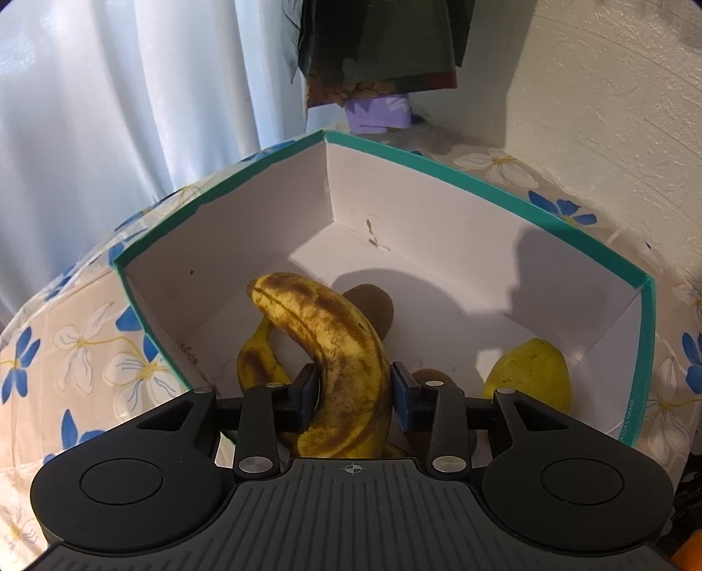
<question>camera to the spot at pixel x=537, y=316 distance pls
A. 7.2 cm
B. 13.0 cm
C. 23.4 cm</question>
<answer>C</answer>
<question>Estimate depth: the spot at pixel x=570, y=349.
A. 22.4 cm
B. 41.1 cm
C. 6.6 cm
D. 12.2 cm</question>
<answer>A</answer>
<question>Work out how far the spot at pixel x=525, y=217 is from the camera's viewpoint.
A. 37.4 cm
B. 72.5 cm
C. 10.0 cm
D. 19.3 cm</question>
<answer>D</answer>
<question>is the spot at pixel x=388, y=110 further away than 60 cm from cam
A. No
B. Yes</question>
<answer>A</answer>
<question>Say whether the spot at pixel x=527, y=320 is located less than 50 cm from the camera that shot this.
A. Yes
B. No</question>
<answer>A</answer>
